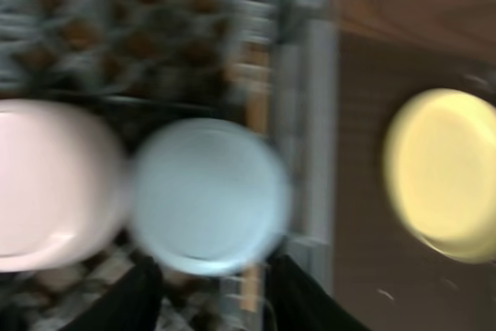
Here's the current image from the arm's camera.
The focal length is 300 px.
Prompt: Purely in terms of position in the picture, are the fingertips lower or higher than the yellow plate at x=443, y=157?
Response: The fingertips are lower in the picture.

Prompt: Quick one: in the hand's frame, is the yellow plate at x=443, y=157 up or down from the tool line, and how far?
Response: It's 7.3 cm down in the gripper's frame.

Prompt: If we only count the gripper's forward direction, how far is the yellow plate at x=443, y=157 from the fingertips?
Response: The yellow plate at x=443, y=157 is 24.8 cm ahead.

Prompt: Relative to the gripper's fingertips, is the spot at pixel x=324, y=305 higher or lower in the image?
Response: In the image, the spot at pixel x=324, y=305 appears lower than the gripper's fingertips.

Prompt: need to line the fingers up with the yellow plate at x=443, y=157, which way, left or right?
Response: It's right for the yellow plate at x=443, y=157.

